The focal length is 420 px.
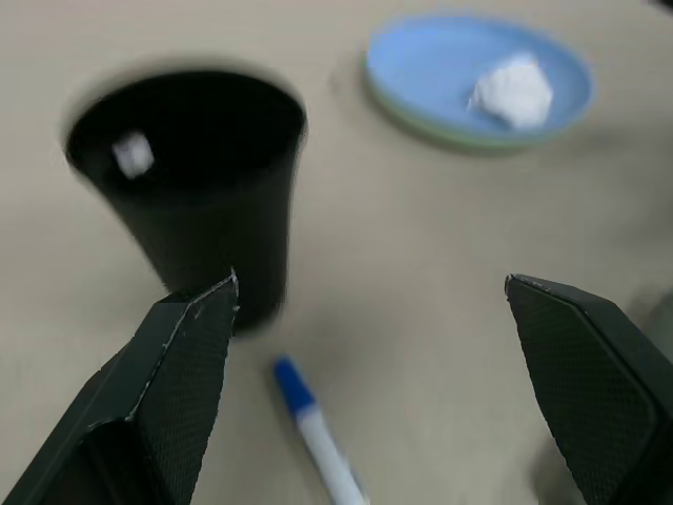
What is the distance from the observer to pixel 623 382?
2.43 inches

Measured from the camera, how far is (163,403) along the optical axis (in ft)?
0.207

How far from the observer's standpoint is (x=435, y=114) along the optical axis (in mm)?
298

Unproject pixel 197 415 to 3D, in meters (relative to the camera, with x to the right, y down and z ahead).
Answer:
(-0.026, 0.029, 0.075)

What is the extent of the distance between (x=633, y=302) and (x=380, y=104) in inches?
8.85

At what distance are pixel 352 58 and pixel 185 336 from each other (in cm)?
35.9

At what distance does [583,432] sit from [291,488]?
130 mm

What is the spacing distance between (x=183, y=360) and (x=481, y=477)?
157mm

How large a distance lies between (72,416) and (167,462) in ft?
0.052

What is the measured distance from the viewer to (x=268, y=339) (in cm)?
20.3

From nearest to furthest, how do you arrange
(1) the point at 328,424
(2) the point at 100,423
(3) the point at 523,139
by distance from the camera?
(2) the point at 100,423, (1) the point at 328,424, (3) the point at 523,139

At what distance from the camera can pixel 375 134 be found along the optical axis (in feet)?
1.015

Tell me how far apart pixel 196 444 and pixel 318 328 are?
135 mm

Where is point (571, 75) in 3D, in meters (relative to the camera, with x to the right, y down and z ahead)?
(0.204, -0.156, 0.350)

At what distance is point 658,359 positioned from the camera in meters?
0.062

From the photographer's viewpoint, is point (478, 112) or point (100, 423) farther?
point (478, 112)

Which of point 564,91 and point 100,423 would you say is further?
point 564,91

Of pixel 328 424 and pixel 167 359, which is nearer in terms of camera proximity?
pixel 167 359

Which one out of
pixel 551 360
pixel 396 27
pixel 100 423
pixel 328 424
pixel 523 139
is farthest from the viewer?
pixel 396 27

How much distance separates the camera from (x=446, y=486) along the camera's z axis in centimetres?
17.1

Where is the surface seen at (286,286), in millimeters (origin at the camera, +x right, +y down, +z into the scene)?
(-27, 17, 221)

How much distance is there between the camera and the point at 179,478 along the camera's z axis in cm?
6.7

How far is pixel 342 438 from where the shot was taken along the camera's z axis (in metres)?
0.177
